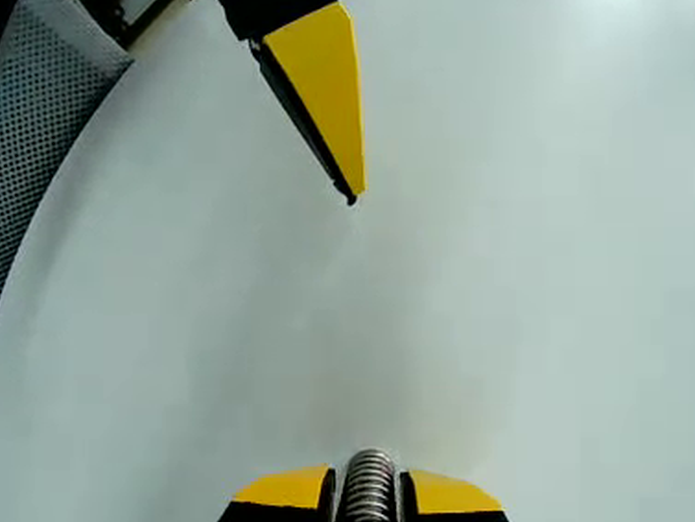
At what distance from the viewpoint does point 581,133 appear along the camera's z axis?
0.148 meters

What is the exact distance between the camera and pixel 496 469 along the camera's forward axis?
0.124 meters

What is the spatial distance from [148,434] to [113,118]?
0.496 ft

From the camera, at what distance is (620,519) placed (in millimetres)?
112

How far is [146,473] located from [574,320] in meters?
0.185

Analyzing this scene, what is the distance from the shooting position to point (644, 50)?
0.518ft

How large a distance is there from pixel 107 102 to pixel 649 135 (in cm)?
28.0

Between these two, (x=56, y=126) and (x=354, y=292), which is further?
(x=56, y=126)

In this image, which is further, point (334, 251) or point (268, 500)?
point (334, 251)

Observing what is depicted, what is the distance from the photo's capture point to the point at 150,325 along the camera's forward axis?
142 millimetres

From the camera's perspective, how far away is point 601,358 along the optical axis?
0.129m

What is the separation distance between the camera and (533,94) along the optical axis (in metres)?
0.153

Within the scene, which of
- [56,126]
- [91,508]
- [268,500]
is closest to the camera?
[268,500]

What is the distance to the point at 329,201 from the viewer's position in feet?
0.484

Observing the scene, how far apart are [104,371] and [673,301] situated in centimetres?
25.4

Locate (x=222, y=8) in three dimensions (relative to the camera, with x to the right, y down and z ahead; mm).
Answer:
(-69, -139, 174)

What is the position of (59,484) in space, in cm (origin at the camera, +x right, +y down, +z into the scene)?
(-14.4, 10.7, 13.0)

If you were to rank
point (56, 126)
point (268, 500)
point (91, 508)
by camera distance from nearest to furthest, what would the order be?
point (268, 500) < point (91, 508) < point (56, 126)

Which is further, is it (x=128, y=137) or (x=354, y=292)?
(x=128, y=137)

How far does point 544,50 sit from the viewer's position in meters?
0.158

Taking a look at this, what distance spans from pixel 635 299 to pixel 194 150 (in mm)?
199

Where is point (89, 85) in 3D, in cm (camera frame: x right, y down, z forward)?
(-15.2, -10.5, 17.6)
